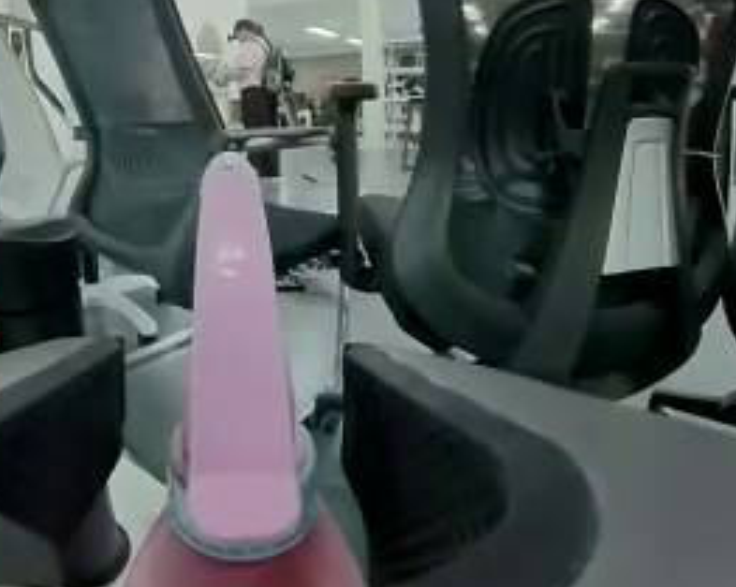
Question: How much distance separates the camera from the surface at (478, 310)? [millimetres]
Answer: Roughly 495 millimetres from the viewpoint.

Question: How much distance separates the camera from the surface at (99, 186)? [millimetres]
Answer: Roughly 779 millimetres from the viewpoint.

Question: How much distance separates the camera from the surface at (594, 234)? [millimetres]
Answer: Roughly 443 millimetres from the viewpoint.

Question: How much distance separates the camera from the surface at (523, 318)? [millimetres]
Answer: Roughly 490 millimetres from the viewpoint.

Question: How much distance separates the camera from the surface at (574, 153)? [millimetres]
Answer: Roughly 450 millimetres from the viewpoint.

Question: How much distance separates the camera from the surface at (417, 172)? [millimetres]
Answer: Roughly 497 millimetres from the viewpoint.

